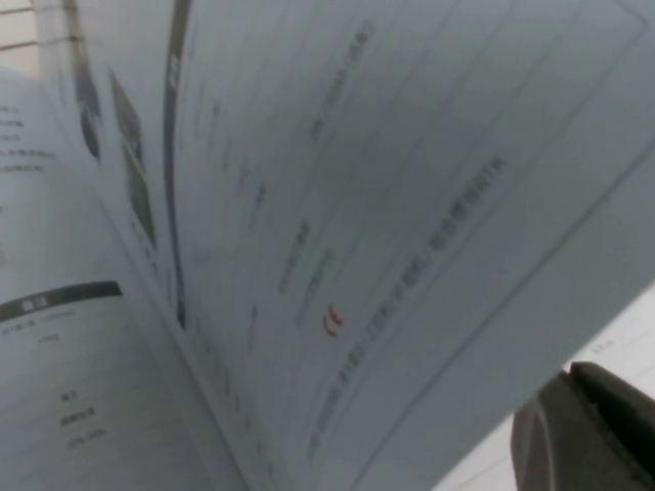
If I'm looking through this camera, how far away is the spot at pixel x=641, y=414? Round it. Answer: Approximately 9 centimetres.
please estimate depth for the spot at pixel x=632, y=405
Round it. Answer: That's 9 centimetres.
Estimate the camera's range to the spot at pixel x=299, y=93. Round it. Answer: I'd say 12 centimetres.
